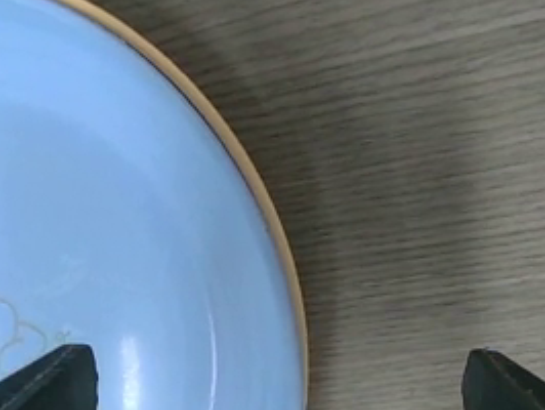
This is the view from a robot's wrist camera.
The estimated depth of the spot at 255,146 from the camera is 21.9 centimetres.
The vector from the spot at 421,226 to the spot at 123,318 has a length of 8.4 centimetres.
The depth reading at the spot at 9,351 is 22.9 centimetres.
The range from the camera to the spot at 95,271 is 22.0 centimetres.
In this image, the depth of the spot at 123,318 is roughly 21.9 centimetres.
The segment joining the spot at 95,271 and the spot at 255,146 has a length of 5.5 centimetres.
